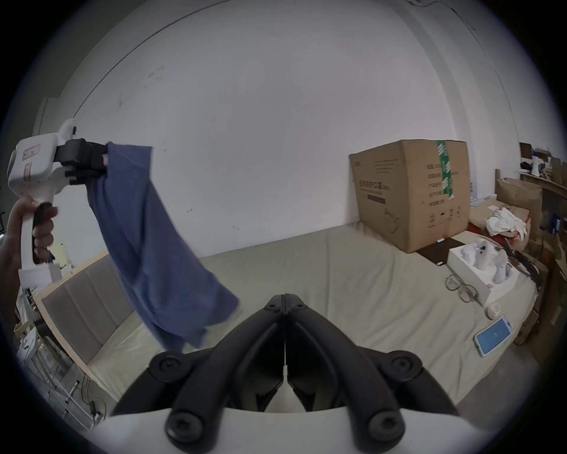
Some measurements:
Q: How far is the point at (169, 131) beyond the point at (298, 259) as seen from the camera? Give it in centimeters. Reply in plain English.
A: by 13.2 cm
Q: What's the as-the-crow-flies distance from the point at (169, 131) to the point at (230, 235)? Give it in centimeters. Reply in plain English.
A: The distance is about 100.4 cm.
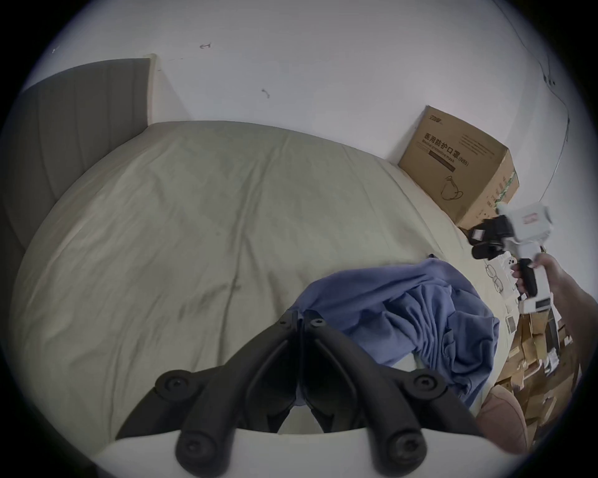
Q: How far is the point at (253, 201) beyond the point at (397, 304) as seen from the camera? Give it in centimeters. Reply in plain English.
A: by 9.1 cm
Q: What's the as-the-crow-flies distance from the point at (419, 272) to the point at (397, 304)? Give it in centimeters. Reply in plain English.
A: The distance is about 7.7 cm.
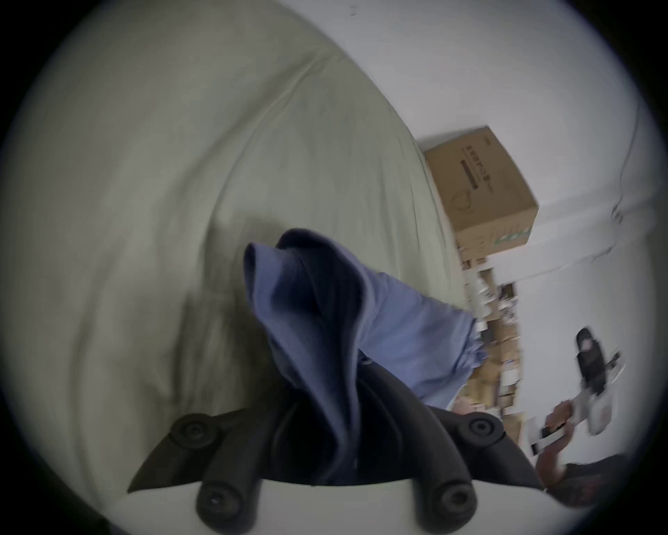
Q: What's the as-the-crow-flies distance from the point at (482, 296) to the point at (500, 216)? Give it in centimeters. Reply in plain English.
A: The distance is about 39.1 cm.
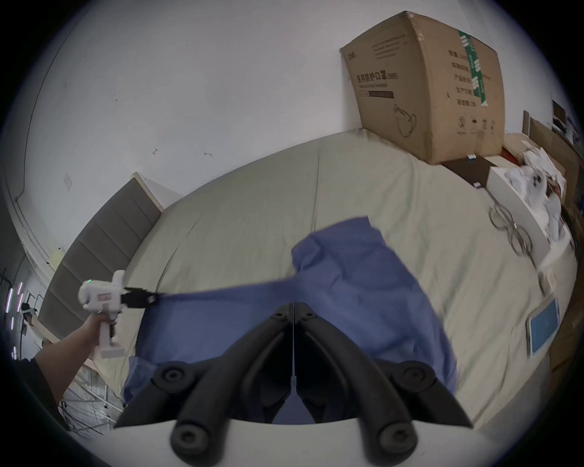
Q: What's the as-the-crow-flies distance from the point at (170, 182) to the point at (347, 306)? Give it in centimeters. Reply in plain English.
A: The distance is about 129.2 cm.
